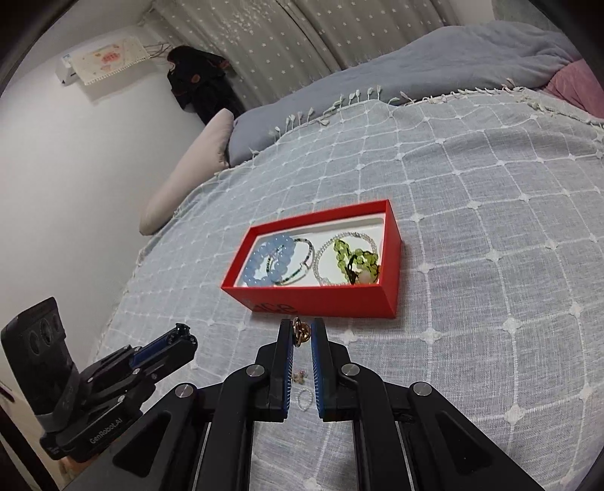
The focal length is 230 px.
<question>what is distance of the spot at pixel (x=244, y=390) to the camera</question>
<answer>About 67 mm</answer>
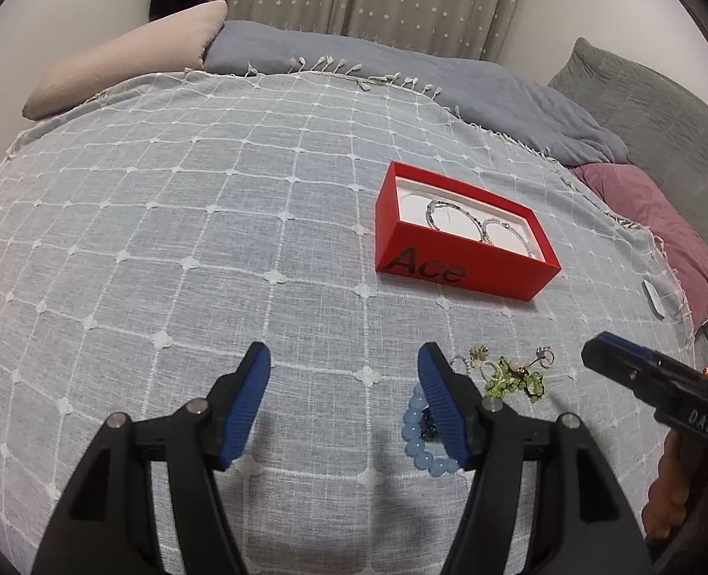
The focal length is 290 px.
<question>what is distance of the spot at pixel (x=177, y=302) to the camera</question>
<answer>About 187 mm</answer>
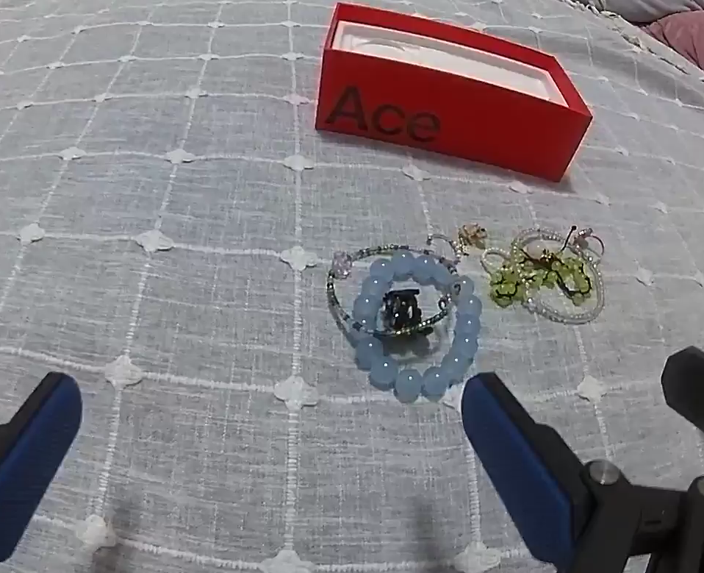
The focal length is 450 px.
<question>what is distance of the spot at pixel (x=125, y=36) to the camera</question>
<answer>About 341 mm</answer>
